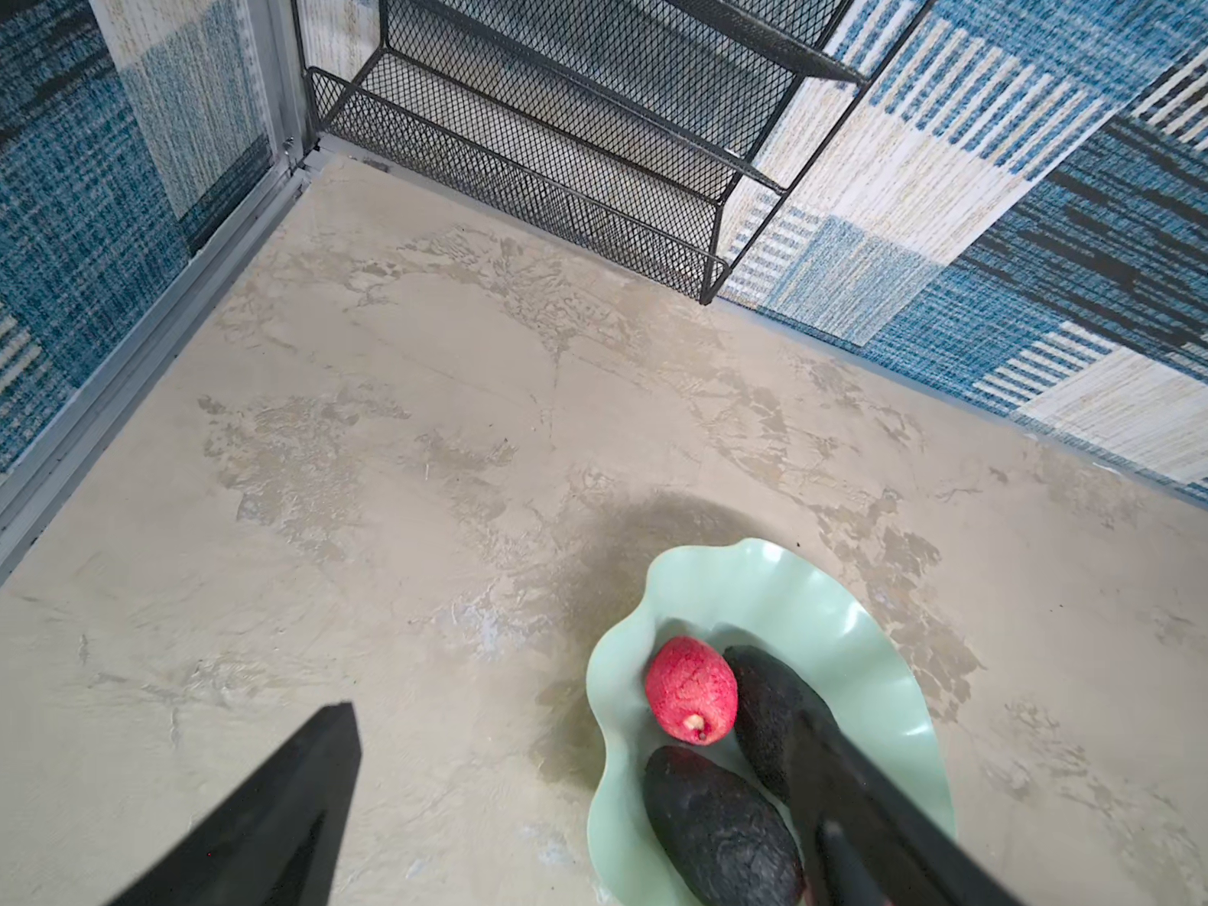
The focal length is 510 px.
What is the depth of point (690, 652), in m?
0.309
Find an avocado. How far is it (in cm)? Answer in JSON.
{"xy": [721, 829], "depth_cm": 26.0}
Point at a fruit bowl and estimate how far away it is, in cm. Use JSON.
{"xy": [742, 594], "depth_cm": 34.9}
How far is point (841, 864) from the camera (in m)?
0.081
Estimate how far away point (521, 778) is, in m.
0.299
